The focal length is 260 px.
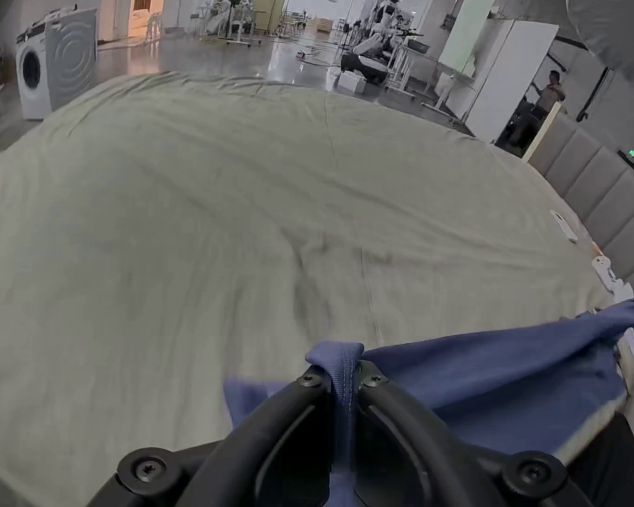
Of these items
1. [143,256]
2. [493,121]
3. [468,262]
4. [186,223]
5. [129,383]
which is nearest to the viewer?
[129,383]

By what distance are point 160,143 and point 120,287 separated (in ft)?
1.031

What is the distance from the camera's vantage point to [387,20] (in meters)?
2.534

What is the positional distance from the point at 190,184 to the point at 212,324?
22.7 cm

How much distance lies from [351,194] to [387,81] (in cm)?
423.6

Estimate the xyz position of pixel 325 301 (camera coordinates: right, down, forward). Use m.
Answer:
(0.009, 0.052, 0.287)

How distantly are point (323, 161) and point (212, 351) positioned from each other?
15.30 inches

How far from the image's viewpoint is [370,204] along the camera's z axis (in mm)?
425

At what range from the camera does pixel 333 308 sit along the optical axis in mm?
282

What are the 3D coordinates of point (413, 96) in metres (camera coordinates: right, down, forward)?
(1.413, -2.386, 3.381)

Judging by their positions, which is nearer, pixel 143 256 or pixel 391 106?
pixel 143 256

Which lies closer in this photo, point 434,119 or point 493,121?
point 493,121

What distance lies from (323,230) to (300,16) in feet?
24.470

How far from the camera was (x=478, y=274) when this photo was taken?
14.79 inches

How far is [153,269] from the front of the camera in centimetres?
26.2

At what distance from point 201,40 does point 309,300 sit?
6.049m

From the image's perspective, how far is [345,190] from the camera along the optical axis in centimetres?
43.5

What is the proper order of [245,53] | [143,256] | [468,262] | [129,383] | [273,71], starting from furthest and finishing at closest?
[245,53], [273,71], [468,262], [143,256], [129,383]

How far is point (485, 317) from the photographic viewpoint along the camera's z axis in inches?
12.60

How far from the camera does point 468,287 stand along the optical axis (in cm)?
35.2

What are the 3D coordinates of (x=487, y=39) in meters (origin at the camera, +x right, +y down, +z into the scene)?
(2.307, -3.039, 2.361)

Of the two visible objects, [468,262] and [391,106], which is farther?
[391,106]

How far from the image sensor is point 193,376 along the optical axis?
0.204m
